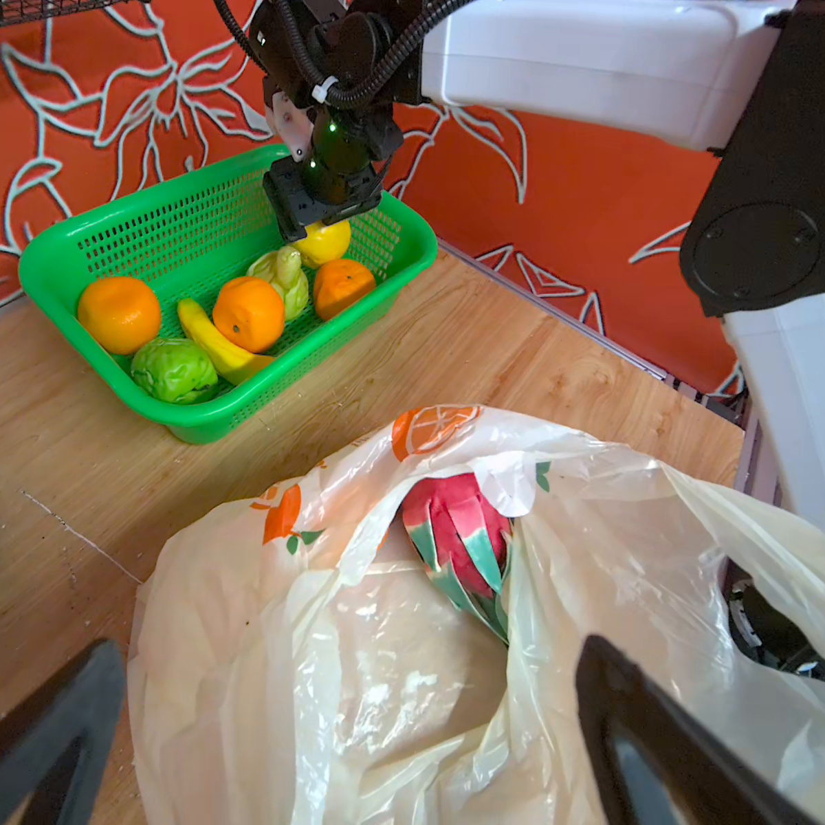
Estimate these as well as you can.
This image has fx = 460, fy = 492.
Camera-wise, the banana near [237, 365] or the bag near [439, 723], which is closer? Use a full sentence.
The nearer to the camera, of the banana near [237, 365] and the bag near [439, 723], is the bag.

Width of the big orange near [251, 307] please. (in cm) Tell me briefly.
Width-wise, the big orange near [251, 307] comes in at 7.1 cm.

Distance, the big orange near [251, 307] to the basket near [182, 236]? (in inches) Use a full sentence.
Taking depth into account, the big orange near [251, 307] and the basket near [182, 236] are 6.2 in apart.

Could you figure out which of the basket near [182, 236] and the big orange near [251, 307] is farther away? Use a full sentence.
Of the basket near [182, 236] and the big orange near [251, 307], the more distant from the viewpoint is the basket.

